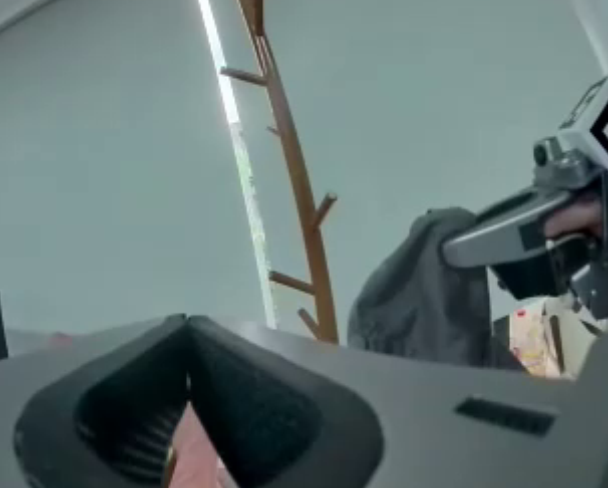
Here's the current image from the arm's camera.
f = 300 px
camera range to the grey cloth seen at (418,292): 27.7cm.
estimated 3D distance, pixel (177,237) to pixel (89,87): 83.0cm.
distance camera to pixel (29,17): 89.7cm.
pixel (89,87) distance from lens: 99.3cm.
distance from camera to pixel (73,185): 104.8cm.
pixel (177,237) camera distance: 109.8cm.
